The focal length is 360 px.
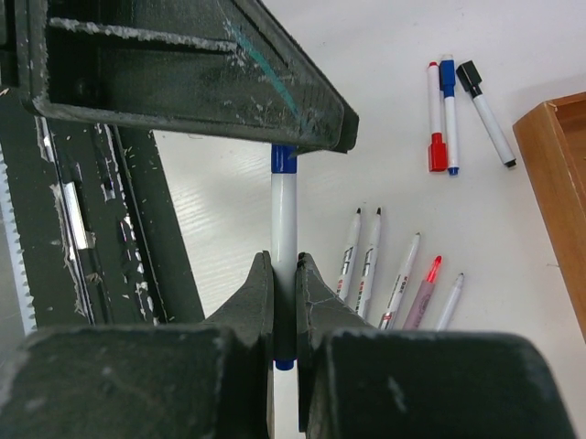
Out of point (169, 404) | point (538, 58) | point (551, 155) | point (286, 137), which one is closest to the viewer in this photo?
point (169, 404)

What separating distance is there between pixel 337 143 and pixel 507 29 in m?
0.348

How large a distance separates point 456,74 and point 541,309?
0.223 meters

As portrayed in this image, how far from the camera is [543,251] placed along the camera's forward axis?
30.4cm

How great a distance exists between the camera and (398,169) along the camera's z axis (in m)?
0.327

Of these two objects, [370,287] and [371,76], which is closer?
[370,287]

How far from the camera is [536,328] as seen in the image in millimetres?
296

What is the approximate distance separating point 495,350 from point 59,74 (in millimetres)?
115

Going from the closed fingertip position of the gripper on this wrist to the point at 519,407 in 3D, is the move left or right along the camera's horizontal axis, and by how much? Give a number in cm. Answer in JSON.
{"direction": "right", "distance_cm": 2.1}

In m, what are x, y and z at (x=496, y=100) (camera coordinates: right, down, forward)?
(0.189, -0.112, 0.328)

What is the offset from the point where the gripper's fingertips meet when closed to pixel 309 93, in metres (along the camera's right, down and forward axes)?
(0.006, -0.050, -0.055)

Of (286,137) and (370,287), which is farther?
(370,287)

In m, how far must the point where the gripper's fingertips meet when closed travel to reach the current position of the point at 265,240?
0.182

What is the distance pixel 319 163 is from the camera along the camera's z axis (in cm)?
33.5

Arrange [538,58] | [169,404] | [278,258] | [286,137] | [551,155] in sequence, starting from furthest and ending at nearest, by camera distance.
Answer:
[538,58], [551,155], [278,258], [286,137], [169,404]

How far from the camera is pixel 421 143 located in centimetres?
32.8

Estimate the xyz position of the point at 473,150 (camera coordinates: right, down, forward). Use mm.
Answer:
(164, -64, 323)

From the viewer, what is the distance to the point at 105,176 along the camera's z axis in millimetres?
354

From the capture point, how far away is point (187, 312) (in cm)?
33.0

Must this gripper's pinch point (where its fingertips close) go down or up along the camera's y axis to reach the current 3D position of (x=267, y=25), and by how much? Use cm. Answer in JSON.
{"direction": "up", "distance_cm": 6.8}

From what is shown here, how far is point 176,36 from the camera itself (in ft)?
0.316

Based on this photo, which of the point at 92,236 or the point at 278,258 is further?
the point at 92,236

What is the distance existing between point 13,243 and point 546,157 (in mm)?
492

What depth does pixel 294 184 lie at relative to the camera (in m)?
0.122

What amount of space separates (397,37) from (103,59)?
31.9 centimetres

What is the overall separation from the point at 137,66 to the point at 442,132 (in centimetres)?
29.1

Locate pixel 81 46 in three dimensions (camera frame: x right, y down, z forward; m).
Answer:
(-0.058, -0.048, 0.098)
